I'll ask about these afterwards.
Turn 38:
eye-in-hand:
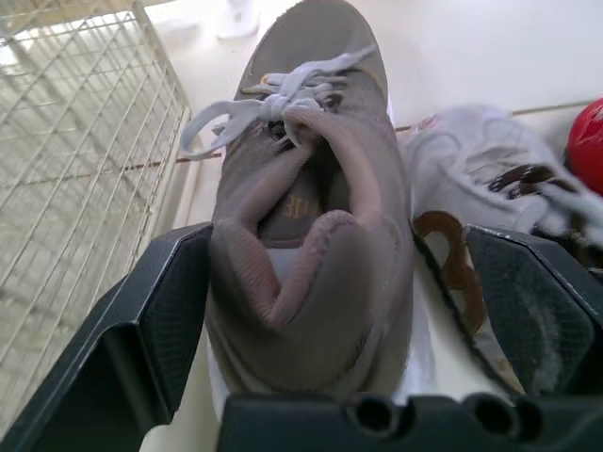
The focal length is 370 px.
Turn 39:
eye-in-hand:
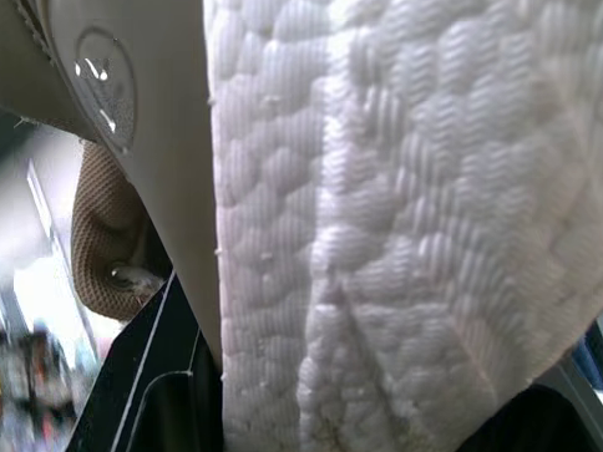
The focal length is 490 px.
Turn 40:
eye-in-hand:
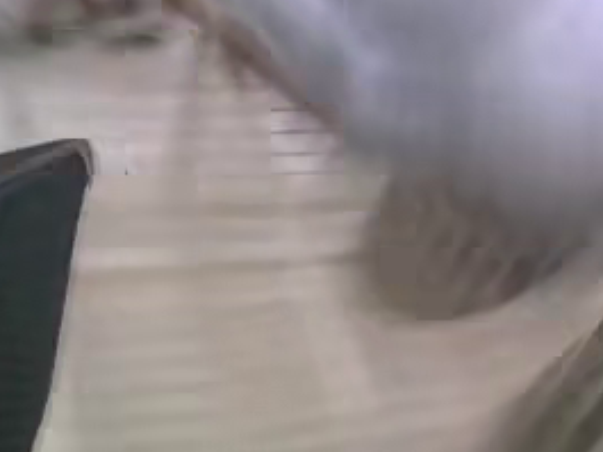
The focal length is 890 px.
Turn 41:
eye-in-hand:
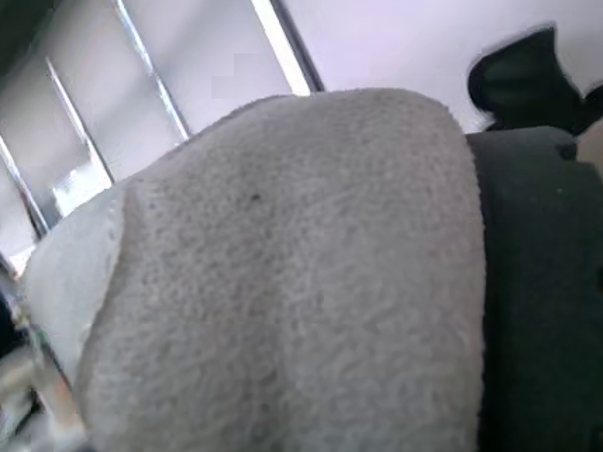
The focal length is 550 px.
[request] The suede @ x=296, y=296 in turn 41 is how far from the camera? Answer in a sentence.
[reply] The range from the camera to the suede @ x=296, y=296 in turn 41 is 0.078 meters.
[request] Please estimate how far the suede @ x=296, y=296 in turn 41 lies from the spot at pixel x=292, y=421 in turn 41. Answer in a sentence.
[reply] As the crow flies, the suede @ x=296, y=296 in turn 41 to the spot at pixel x=292, y=421 in turn 41 is 0.017 meters.
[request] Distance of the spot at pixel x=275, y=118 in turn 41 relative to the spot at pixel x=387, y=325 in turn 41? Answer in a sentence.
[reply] The distance of the spot at pixel x=387, y=325 in turn 41 from the spot at pixel x=275, y=118 in turn 41 is about 0.042 meters.
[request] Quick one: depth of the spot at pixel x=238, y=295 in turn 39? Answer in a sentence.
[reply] Looking through the camera, the spot at pixel x=238, y=295 in turn 39 is about 0.063 meters away.
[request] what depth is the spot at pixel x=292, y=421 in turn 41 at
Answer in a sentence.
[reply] The spot at pixel x=292, y=421 in turn 41 lies at roughly 0.073 meters from the camera.
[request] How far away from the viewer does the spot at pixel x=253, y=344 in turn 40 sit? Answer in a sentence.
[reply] The distance from the camera to the spot at pixel x=253, y=344 in turn 40 comes out to 0.363 meters.
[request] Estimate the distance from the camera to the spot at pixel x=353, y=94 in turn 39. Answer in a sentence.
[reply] The distance from the camera to the spot at pixel x=353, y=94 in turn 39 is 0.061 meters.
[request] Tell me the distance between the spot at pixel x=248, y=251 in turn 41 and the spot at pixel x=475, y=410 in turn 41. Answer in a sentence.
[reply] The vector from the spot at pixel x=248, y=251 in turn 41 to the spot at pixel x=475, y=410 in turn 41 has a length of 0.039 meters.
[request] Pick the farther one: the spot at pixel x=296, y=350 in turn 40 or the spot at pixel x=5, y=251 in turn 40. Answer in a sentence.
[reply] Seen from the camera, of the spot at pixel x=296, y=350 in turn 40 and the spot at pixel x=5, y=251 in turn 40 the further one is the spot at pixel x=296, y=350 in turn 40.
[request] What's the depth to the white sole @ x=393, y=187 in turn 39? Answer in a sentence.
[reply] Seen from the camera, the white sole @ x=393, y=187 in turn 39 lies at a depth of 0.064 meters.
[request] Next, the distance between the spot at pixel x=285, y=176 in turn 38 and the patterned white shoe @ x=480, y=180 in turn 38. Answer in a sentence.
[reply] The distance from the spot at pixel x=285, y=176 in turn 38 to the patterned white shoe @ x=480, y=180 in turn 38 is 0.090 meters.
